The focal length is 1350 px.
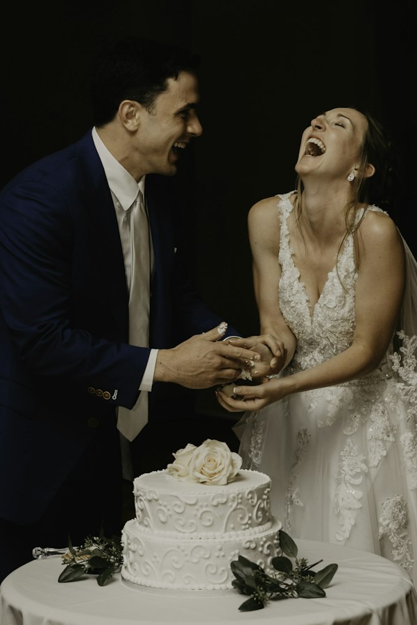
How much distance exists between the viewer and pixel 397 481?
3.27 meters

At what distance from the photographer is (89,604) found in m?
2.45

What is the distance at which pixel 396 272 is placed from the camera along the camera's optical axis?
127 inches

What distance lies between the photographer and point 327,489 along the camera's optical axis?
330 cm

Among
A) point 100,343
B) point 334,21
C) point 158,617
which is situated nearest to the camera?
point 158,617

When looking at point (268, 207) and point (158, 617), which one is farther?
point (268, 207)

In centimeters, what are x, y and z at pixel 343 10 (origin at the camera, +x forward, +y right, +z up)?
(719, 72, 161)

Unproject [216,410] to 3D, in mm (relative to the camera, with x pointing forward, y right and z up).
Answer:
(8202, 46, -592)

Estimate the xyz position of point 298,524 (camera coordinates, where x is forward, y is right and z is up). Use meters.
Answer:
(3.36, 0.22, -0.53)

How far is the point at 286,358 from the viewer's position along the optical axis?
11.0 ft

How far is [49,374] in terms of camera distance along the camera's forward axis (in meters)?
3.04

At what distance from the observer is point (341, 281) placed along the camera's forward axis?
129 inches

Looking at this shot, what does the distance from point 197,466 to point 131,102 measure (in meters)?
1.07

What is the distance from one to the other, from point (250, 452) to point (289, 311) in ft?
1.29

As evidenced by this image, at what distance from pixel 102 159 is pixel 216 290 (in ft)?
15.7

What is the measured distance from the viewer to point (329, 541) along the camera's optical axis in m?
3.27

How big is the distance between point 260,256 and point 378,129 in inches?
18.2

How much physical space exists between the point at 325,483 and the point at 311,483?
0.16 feet

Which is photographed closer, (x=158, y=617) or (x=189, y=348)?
(x=158, y=617)

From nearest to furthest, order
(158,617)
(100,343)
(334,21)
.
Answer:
(158,617) → (100,343) → (334,21)

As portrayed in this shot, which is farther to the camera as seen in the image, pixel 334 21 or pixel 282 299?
pixel 334 21

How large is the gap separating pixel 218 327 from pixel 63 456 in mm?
475

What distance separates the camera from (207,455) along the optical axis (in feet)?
8.50
